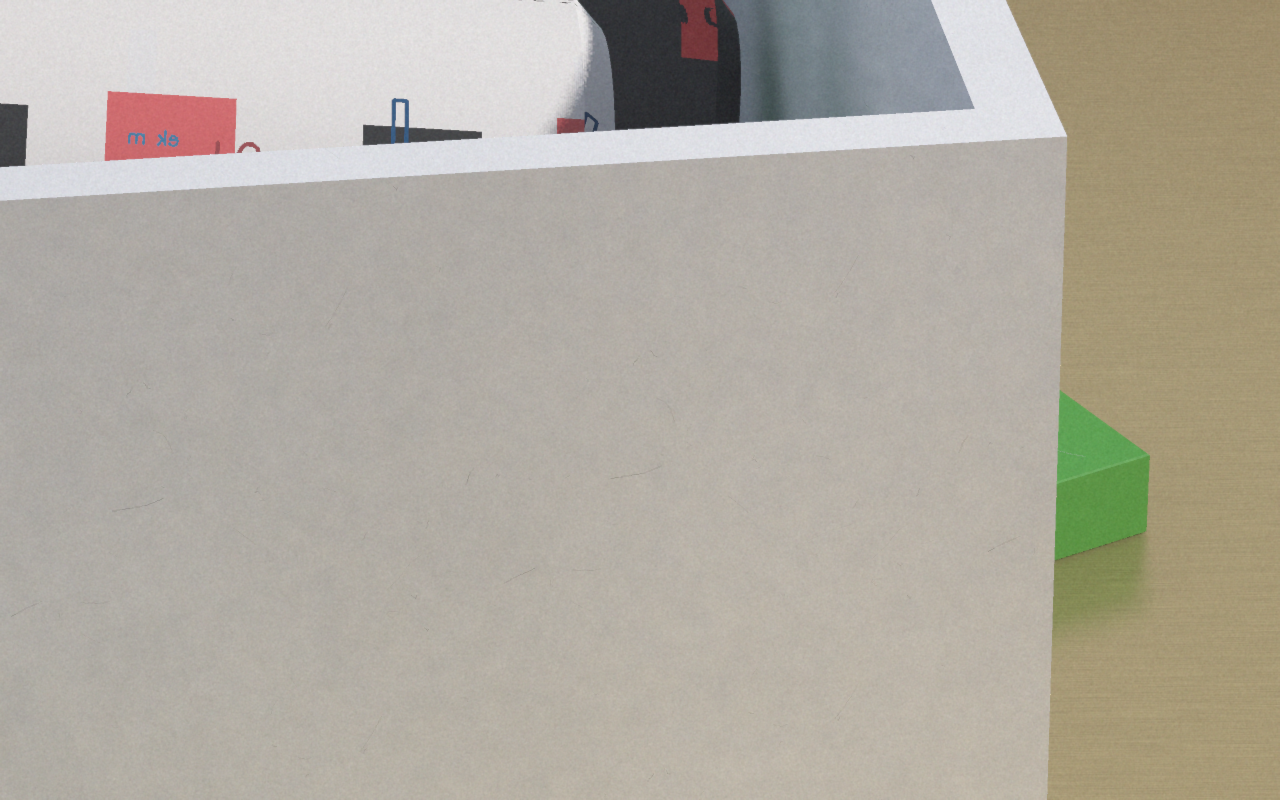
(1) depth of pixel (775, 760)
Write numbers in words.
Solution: forty-nine centimetres
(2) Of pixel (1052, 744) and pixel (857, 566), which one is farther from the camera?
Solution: pixel (1052, 744)
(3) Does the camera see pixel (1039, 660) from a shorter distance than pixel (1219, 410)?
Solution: yes
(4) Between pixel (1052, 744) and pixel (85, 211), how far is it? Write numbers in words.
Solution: twenty-five centimetres
